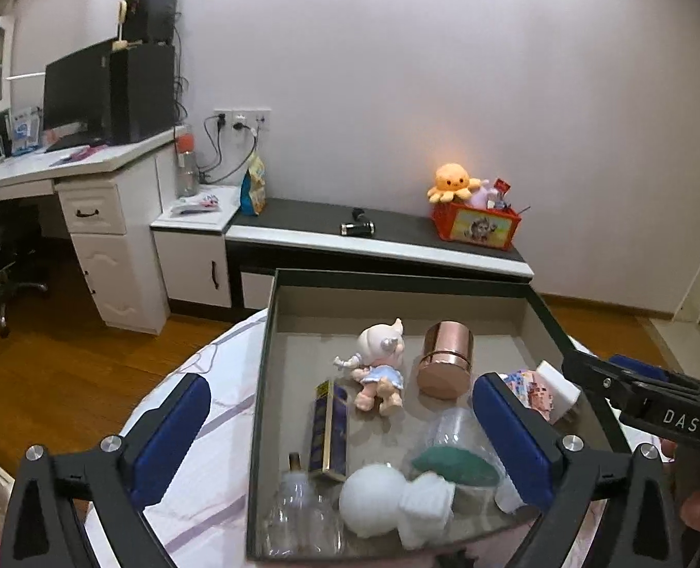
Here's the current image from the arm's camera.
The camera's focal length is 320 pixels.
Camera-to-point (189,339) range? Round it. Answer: 116 centimeters
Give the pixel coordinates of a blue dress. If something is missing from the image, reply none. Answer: (382,370)
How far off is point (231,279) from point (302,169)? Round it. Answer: 54 centimeters
